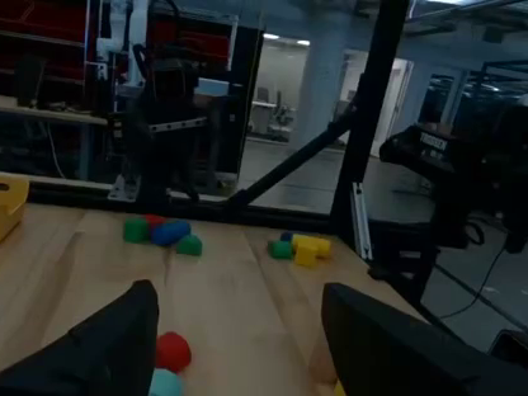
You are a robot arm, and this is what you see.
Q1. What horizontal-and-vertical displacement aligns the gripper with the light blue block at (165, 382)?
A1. left by 1.8 inches / down by 6.5 inches

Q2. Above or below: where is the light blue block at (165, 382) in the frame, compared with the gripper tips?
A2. below

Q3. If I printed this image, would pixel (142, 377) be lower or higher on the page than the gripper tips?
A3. lower

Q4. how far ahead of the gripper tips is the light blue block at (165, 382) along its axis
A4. 6.6 inches

